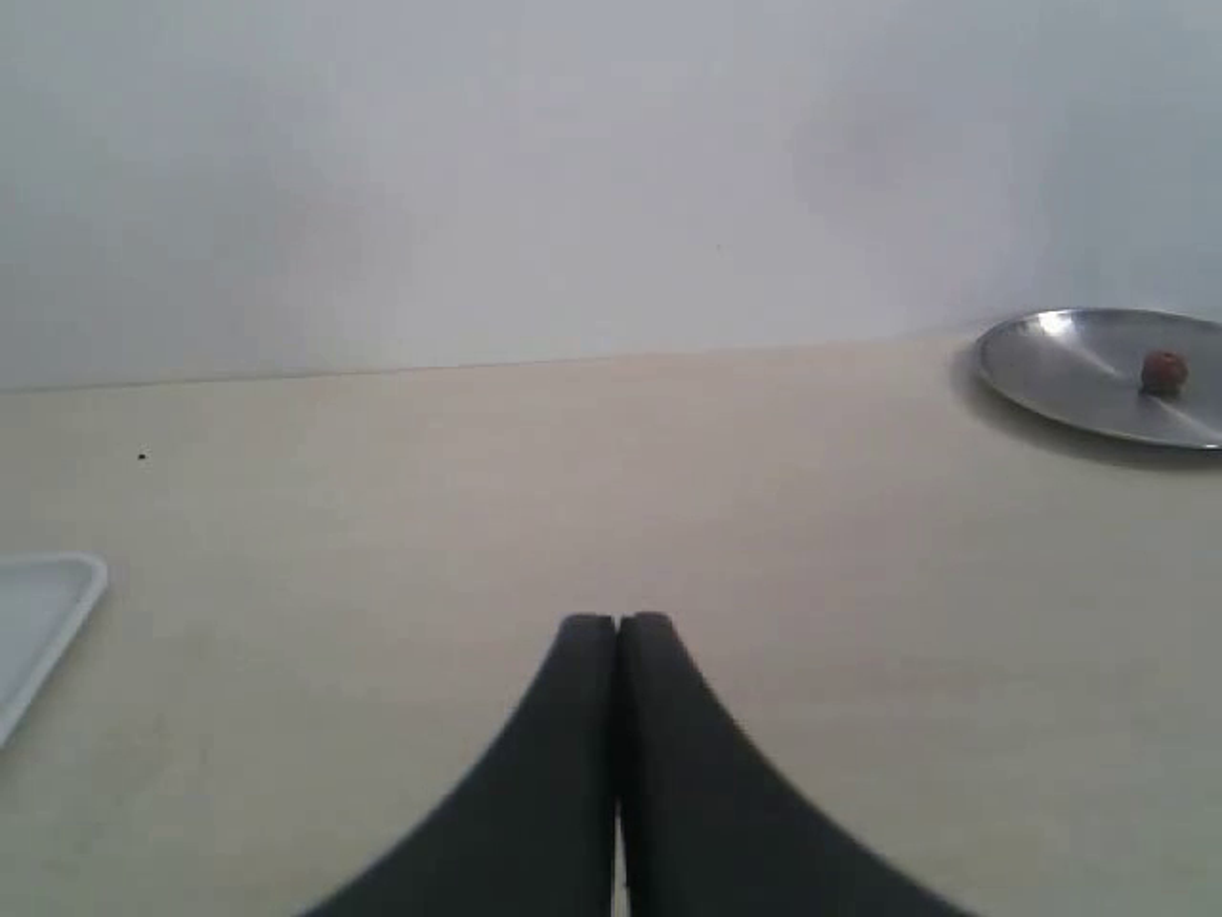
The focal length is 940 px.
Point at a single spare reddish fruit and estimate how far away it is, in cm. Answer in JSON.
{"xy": [1163, 373], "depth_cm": 57.0}
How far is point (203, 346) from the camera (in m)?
0.678
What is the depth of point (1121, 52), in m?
0.576
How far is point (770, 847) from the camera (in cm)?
6.9
